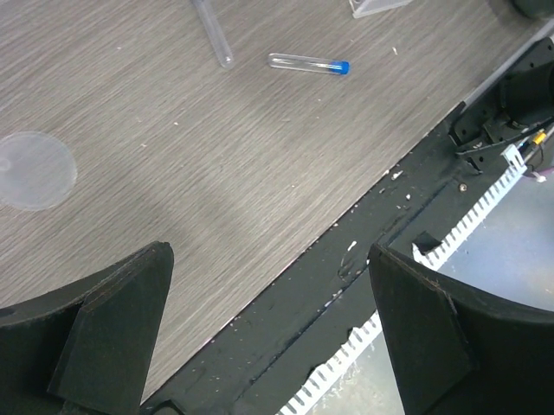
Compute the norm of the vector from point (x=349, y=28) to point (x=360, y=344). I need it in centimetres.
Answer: 34
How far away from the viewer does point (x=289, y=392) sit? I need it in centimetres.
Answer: 34
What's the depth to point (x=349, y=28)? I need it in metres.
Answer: 0.36
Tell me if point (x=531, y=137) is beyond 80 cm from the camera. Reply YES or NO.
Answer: NO
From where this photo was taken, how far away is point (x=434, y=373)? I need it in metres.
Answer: 0.09
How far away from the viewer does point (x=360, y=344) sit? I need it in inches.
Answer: 14
